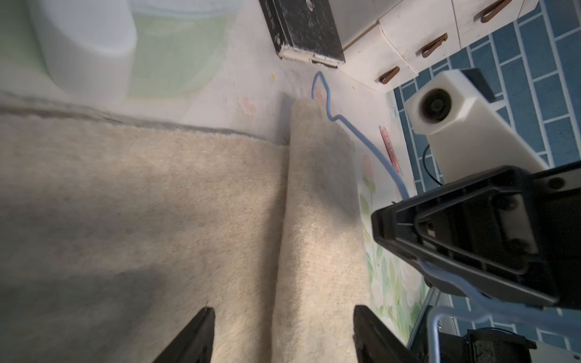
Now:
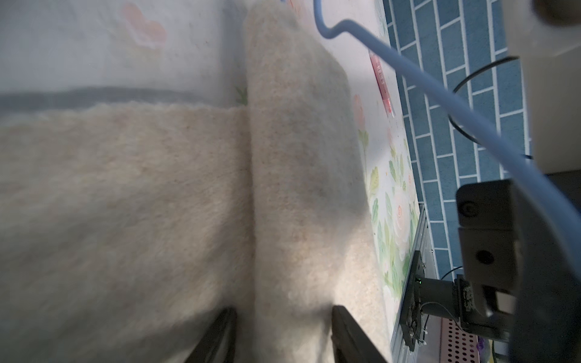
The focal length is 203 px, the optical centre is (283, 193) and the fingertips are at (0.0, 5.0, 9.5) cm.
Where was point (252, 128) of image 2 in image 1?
[291, 154]
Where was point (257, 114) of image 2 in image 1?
[294, 148]
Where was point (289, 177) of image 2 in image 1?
[307, 177]
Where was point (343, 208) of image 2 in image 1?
[337, 203]
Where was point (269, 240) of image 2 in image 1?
[293, 205]
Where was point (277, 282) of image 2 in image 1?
[295, 223]
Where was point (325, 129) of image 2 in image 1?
[329, 159]
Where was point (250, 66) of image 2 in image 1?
[292, 126]
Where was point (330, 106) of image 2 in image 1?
[334, 149]
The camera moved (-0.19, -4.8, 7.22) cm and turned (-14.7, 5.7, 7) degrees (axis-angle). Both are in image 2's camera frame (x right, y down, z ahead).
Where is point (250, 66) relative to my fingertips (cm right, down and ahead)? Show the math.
Match in image 1: (292, 126)
Lens distortion: small, but non-square pixels can throw off triangulation
Depth by eye ~ 10.9 cm
Right of the camera ~ -1.8 cm
Down from the camera ~ -6.4 cm
From the fingertips = (right, down, depth) - fingertips = (-1.8, -6.4, 10.9) - (0.0, 5.0, 9.5) = (-1.8, -11.4, 1.4) cm
If I closed now, would that point be between the fingertips? no
